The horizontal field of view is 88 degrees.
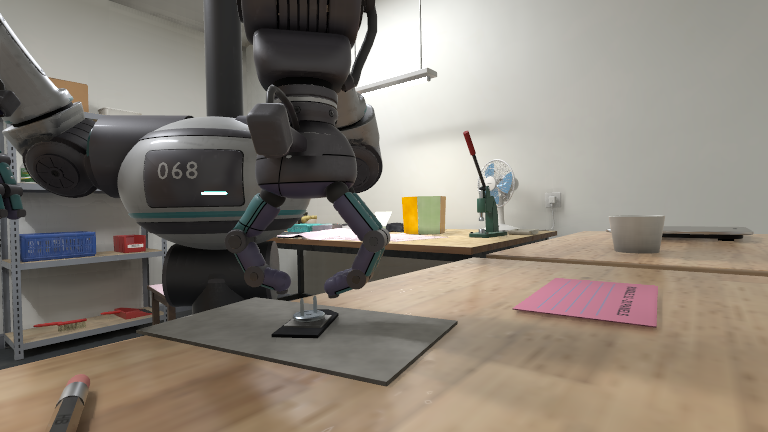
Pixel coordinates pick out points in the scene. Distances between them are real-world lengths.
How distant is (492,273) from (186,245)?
0.394 metres

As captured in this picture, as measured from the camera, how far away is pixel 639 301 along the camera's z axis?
0.265m

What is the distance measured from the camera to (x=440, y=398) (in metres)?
0.141

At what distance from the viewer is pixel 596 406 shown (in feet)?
0.436

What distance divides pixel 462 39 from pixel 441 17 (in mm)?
244

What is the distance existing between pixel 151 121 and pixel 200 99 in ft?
12.046

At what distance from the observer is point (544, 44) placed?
2.256m

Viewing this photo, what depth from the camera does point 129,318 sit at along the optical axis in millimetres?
2987

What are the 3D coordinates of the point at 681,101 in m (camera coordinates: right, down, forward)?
(1.404, -0.541, 1.874)

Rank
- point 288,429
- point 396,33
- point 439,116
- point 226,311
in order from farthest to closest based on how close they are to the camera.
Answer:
point 396,33 → point 439,116 → point 226,311 → point 288,429

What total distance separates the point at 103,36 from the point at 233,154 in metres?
3.628

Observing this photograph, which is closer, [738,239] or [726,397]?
[726,397]

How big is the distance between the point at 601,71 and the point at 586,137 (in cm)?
34.3

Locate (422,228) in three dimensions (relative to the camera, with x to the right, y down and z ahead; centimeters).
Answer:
(20.0, 6.5, 206.3)

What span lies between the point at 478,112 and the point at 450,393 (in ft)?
8.358

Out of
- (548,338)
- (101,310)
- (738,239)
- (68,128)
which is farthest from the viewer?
(101,310)

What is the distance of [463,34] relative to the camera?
2.570 meters

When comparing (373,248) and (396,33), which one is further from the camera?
(396,33)

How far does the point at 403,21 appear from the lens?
9.396 feet

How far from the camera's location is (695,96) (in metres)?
1.841

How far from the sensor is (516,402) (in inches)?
5.39

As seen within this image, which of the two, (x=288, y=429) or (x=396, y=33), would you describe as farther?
(x=396, y=33)

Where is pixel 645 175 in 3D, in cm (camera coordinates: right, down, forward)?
(129.8, -20.1, 197.1)
